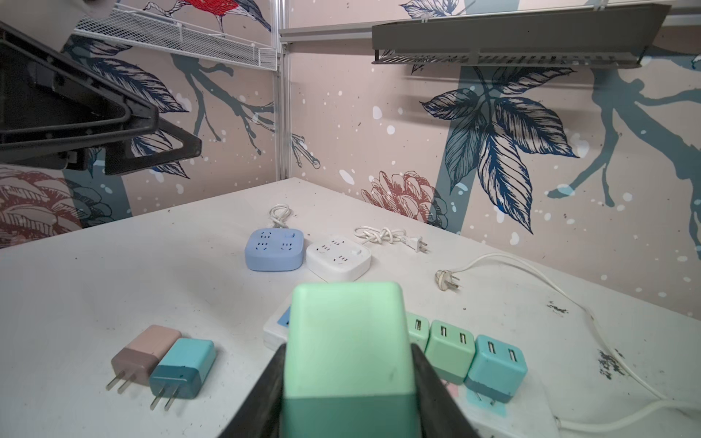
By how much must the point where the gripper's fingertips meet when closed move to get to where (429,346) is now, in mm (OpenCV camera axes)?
(79, 69, 144)

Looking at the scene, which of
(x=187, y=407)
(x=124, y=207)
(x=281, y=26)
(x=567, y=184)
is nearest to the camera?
(x=187, y=407)

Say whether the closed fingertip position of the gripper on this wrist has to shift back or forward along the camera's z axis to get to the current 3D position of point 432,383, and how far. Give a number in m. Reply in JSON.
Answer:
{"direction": "back", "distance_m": 0.022}

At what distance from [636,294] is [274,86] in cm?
102.4

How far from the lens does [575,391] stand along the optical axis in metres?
0.28

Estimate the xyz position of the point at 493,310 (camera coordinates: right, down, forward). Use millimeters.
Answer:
(225, 140, 384)

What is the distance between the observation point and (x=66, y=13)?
16.8cm

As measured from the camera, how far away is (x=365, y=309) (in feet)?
0.27

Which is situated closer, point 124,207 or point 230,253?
point 230,253

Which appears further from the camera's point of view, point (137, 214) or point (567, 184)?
point (137, 214)

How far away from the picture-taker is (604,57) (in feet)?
1.09

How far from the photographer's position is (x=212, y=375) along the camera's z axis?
0.26 metres

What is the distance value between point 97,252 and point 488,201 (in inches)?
30.78

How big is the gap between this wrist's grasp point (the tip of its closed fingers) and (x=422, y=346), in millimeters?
175

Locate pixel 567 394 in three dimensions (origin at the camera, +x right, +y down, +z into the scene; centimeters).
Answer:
(24.7, 19.0, 27.8)

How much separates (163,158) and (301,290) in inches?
8.31

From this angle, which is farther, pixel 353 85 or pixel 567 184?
pixel 353 85

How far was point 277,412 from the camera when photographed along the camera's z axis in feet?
0.24

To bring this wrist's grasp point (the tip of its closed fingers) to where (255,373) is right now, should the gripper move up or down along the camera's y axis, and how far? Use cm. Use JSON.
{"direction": "down", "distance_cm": 11.0}

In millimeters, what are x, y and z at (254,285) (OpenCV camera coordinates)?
(-149, 103, 386)

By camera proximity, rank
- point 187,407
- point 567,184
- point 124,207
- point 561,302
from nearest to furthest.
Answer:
1. point 187,407
2. point 561,302
3. point 567,184
4. point 124,207

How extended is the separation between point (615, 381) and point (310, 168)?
2.662 feet

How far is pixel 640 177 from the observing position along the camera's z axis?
0.43 m

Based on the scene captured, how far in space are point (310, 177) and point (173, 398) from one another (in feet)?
2.33

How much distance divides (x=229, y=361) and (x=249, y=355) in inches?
0.84

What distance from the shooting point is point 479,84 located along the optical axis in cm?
53.6

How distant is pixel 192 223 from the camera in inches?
21.13
